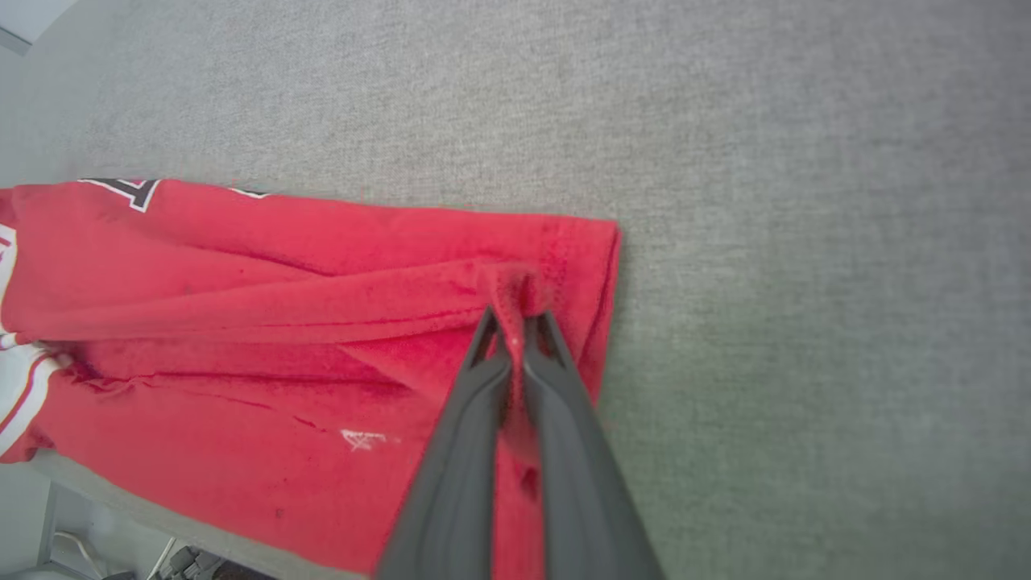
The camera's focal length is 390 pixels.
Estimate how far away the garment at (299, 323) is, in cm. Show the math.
Actual span ≈ 14.2 cm
Edge pixels: (278, 546), (311, 200)
Span in the image = √((311 - 278)² + (546 - 200)²) = 348 px
Depth = focal length · actual span / span in the image = 390 · 14.2 / 348 = 15.9 cm
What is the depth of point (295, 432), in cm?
15.4
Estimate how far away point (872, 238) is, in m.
0.104
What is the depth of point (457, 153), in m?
0.148
